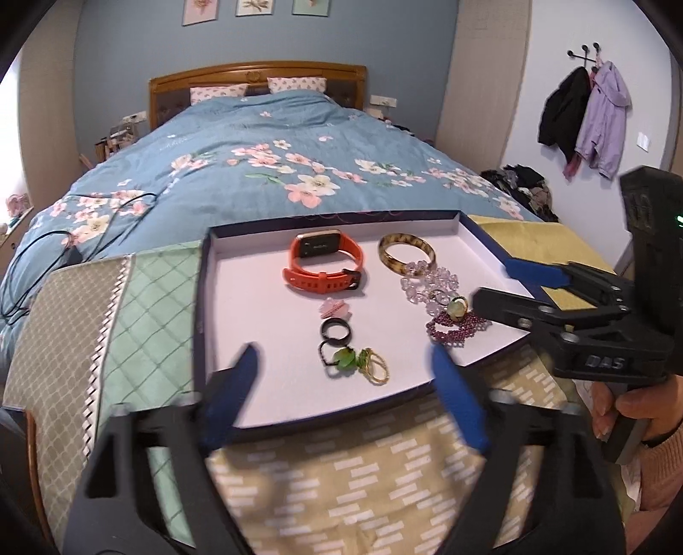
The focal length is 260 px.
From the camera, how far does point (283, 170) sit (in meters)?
0.543

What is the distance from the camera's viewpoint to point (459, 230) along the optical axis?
0.318m

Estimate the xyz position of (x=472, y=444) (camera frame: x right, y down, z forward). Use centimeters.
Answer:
(3.9, 5.2, 6.1)

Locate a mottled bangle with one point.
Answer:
(406, 254)

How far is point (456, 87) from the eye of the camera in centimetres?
184.1

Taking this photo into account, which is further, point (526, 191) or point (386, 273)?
point (526, 191)

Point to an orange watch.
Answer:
[325, 266]

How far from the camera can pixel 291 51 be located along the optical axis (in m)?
1.501

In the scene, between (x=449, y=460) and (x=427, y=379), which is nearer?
(x=449, y=460)

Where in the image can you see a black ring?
(336,331)

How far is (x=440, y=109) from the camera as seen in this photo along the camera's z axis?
7.025ft

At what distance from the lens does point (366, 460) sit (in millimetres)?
122

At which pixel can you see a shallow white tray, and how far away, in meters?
(204, 308), 0.167 meters

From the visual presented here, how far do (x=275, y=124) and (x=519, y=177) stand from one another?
1.482 metres

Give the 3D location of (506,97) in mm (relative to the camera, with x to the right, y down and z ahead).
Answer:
(1244, -1356, 1377)

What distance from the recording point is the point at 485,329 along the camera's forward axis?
0.205m

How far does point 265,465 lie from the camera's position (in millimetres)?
113

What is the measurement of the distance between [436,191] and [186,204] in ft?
1.969

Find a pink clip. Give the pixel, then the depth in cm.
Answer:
(335, 308), 20.1 cm

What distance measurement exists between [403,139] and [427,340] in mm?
1182

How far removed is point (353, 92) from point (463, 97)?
101.6 centimetres

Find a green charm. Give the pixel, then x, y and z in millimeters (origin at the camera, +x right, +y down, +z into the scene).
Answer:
(345, 360), at (1, 55, 165)

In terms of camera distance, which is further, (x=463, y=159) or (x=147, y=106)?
(x=463, y=159)
